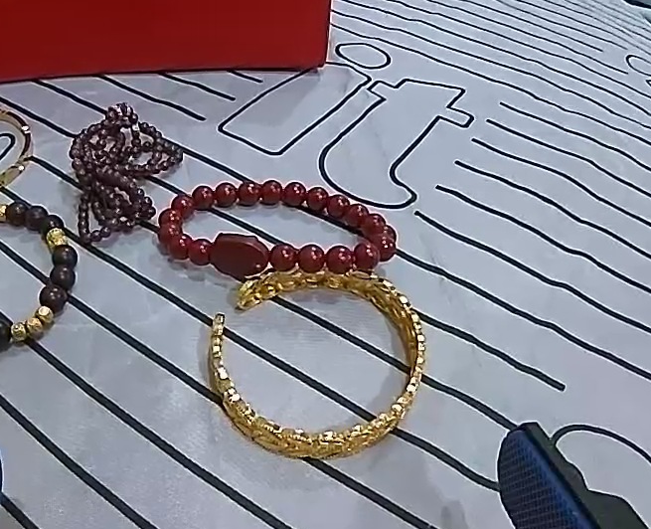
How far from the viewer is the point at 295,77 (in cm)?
26.7

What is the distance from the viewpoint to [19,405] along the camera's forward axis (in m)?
0.145

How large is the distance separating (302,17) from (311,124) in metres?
0.051

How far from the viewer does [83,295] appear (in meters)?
0.173

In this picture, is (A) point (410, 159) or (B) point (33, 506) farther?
(A) point (410, 159)

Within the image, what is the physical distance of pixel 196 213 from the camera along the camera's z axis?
0.203 metres

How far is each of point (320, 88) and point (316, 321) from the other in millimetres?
126

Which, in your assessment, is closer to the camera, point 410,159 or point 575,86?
point 410,159

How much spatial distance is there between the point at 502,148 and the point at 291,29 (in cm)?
10.2

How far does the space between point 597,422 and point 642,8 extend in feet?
1.562

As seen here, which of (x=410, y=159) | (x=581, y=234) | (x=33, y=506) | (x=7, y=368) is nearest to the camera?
(x=33, y=506)

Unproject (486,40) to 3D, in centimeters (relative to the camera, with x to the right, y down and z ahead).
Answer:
(9.1, -12.2, 31.7)

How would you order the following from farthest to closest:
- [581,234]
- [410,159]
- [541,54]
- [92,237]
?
[541,54] → [410,159] → [581,234] → [92,237]

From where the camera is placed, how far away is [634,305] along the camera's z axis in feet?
0.617

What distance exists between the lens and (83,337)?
162 millimetres

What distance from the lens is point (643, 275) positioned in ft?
0.650

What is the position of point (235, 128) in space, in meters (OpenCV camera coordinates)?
(-0.035, -0.053, 0.236)

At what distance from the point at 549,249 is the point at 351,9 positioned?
0.638 ft

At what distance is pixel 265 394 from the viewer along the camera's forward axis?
157 millimetres

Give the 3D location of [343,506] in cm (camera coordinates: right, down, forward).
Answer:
(0.5, 5.6, 13.6)

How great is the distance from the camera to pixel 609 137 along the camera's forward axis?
258mm

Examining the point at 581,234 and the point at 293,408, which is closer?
the point at 293,408
